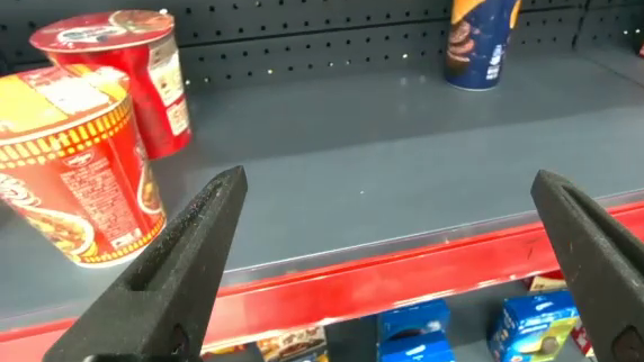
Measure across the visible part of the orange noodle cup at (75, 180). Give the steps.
True span ≈ 12.2 cm
Opposite edges: (44, 68), (99, 267)
Apparent span = √((99 − 44)² + (267 − 68)²) = 206 px
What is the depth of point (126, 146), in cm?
20.4
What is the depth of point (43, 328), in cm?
20.3
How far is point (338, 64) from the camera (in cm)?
44.0
